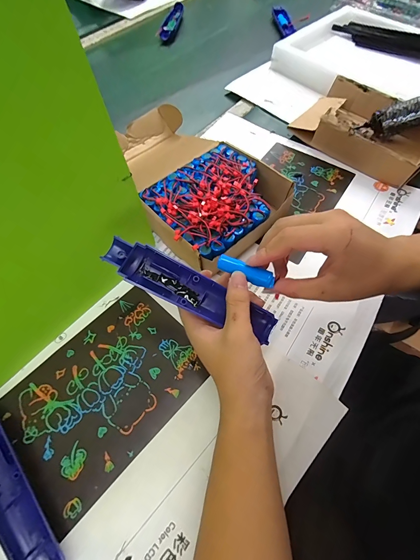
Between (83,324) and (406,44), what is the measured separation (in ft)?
2.646

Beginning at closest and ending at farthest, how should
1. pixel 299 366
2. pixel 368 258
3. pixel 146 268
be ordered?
pixel 368 258 < pixel 146 268 < pixel 299 366

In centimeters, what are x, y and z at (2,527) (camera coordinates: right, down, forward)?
(-17.4, 20.7, 24.4)

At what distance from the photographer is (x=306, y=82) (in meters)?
0.594

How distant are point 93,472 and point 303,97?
68.6cm

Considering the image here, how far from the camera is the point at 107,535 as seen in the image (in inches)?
9.79

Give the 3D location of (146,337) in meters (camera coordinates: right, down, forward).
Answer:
(-0.074, 0.067, 0.339)

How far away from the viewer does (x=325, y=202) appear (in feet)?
1.458

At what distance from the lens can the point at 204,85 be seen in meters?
0.630

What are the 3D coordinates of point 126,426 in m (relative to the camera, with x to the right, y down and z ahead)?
(-0.084, 0.147, 0.293)

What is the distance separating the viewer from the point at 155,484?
26.5 cm

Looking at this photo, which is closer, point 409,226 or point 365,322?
point 365,322

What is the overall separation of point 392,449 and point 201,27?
0.964 metres

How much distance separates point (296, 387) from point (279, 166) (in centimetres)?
35.0

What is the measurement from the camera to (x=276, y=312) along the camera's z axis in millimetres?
353

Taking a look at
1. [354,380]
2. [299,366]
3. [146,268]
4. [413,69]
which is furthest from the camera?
[413,69]

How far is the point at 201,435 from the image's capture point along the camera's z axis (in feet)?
0.935

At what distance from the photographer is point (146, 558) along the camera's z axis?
0.244m

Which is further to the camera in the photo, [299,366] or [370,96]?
[370,96]

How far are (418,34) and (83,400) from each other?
87.9 cm

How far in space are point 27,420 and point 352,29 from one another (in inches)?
35.91

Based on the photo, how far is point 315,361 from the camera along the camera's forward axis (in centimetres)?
32.2

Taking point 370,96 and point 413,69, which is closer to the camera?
point 370,96
